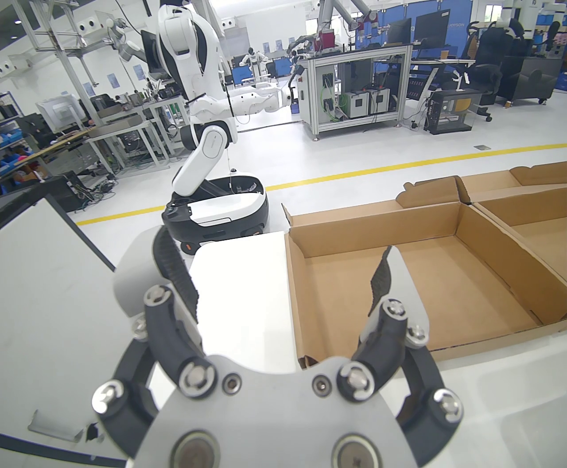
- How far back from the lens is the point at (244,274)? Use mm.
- 415 millimetres
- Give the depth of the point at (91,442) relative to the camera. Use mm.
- 338 millimetres
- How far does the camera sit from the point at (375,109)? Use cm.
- 280 centimetres
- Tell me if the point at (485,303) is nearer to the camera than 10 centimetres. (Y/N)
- N
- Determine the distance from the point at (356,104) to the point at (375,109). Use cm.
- 29 centimetres
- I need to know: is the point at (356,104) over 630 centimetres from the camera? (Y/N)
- N
